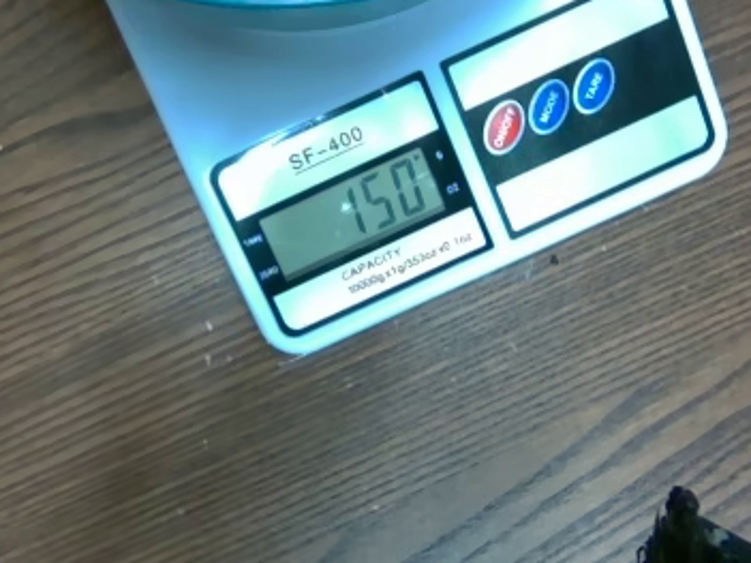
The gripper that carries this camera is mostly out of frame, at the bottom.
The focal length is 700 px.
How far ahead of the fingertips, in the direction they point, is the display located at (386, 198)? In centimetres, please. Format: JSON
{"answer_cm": 12.7}
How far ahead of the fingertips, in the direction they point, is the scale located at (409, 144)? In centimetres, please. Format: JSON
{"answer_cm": 13.1}
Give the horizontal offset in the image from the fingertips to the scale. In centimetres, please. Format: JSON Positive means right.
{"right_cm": 2.4}
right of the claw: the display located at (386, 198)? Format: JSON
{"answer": true}
